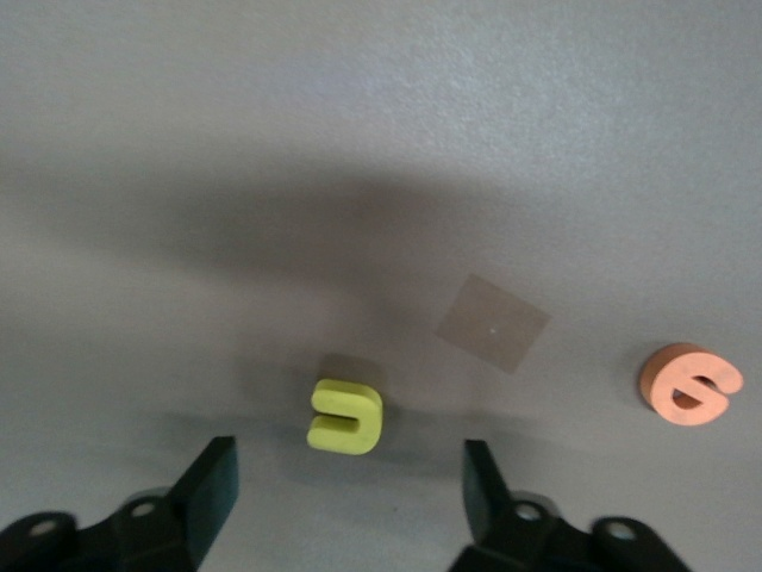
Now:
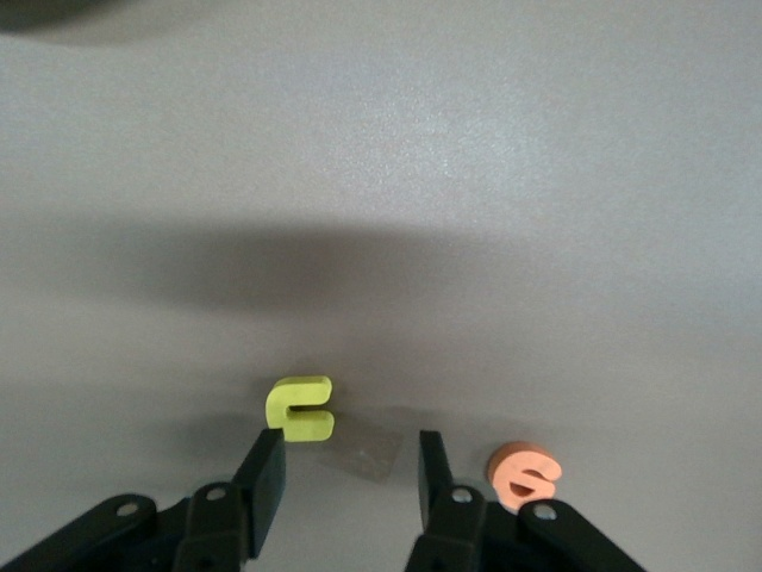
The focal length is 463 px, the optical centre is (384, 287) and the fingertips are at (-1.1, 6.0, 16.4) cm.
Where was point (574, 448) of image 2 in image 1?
[755, 361]
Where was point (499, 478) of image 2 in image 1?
[661, 382]
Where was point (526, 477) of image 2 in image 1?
[696, 385]
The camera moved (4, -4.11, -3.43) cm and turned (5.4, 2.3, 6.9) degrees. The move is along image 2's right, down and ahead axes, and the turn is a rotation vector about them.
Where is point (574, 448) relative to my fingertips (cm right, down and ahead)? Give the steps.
Match in image 1: (755, 361)
Lens distortion: small
Without the rotation = (755, 361) rotated by (-5.4, -2.3, -6.9) degrees = (739, 360)
Disparity in x = 739 - 574 = 165 px
Pixels from centre = 739 - 384 = 355 px
Depth = (focal length * move right - pixels from centre * move ahead) / disparity = (463 * 4 - 355 * (-3.43)) / 165 = (1852 - (-1217.65)) / 165 = 3069.65 / 165 = 18.6 cm
Right of the camera = (x - centre x) * depth / focal length = (574 - 384) * 18.6 / 463 = 7.6 cm
Down from the camera = (y - centre y) * depth / focal length = (448 - 287) * 18.6 / 463 = 6.5 cm
Offset = (right, down, depth) - fingertips = (7.6, 6.5, 18.6) - (-1.1, 6.0, 16.4) = (8.7, 0.5, 2.2) cm
Would the fingertips close on that exact spot? no
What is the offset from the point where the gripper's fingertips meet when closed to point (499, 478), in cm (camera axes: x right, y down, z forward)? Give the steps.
Match in image 1: (661, 382)
Lens distortion: small
Without the rotation = (661, 382) rotated by (-5.4, -2.3, -6.9) degrees = (654, 392)
Disparity in x = 654 - 499 = 155 px
Pixels from centre = 654 - 384 = 270 px
Depth = (focal length * move right - pixels from centre * move ahead) / disparity = (463 * 4 - 270 * (-3.43)) / 155 = (1852 - (-926.1)) / 155 = 2778.1 / 155 = 17.9 cm
Right of the camera = (x - centre x) * depth / focal length = (499 - 384) * 17.9 / 463 = 4.4 cm
Down from the camera = (y - centre y) * depth / focal length = (478 - 287) * 17.9 / 463 = 7.4 cm
Offset = (right, down, depth) - fingertips = (4.4, 7.4, 17.9) - (-1.1, 6.0, 16.4) = (5.5, 1.4, 1.5) cm
Would the fingertips close on that exact spot? no
